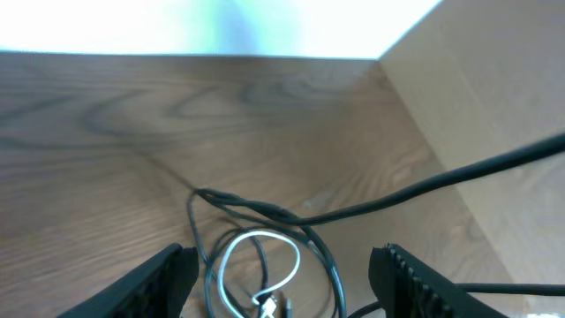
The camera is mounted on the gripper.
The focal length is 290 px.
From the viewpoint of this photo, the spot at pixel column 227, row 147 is 44cm away.
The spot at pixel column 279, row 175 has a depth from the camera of 47cm.
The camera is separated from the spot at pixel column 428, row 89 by 80cm.
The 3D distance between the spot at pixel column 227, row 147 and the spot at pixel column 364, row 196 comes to 29cm.
